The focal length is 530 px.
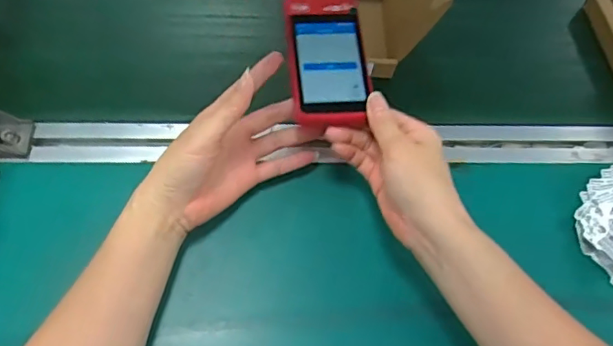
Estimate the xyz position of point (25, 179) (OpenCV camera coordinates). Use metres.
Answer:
(-0.238, 0.005, 0.442)

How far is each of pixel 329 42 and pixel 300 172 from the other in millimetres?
112

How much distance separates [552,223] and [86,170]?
41.2 centimetres

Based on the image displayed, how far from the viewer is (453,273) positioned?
14.19 inches

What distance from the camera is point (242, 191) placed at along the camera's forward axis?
433 mm

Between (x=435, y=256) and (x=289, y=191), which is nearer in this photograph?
(x=435, y=256)

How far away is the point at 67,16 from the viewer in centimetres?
57.7

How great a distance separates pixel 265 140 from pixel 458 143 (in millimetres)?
193

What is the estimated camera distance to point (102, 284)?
1.144 ft

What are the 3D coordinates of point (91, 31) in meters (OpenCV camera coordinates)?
(-0.234, -0.154, 0.575)

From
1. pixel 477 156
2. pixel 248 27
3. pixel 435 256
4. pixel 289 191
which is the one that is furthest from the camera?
pixel 248 27

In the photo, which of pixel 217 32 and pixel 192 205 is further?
pixel 217 32

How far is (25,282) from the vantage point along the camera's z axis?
1.320 ft

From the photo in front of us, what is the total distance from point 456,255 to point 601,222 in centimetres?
18.0

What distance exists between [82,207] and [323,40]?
247mm

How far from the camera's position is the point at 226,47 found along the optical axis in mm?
566

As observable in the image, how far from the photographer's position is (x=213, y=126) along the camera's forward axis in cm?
37.4

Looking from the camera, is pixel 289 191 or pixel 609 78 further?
pixel 609 78

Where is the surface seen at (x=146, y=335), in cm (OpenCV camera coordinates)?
(-11.2, 11.4, 36.8)

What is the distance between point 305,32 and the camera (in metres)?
0.45

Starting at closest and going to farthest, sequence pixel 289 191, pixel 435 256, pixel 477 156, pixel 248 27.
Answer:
1. pixel 435 256
2. pixel 289 191
3. pixel 477 156
4. pixel 248 27

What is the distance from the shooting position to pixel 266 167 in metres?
0.45

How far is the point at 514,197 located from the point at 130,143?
1.142ft
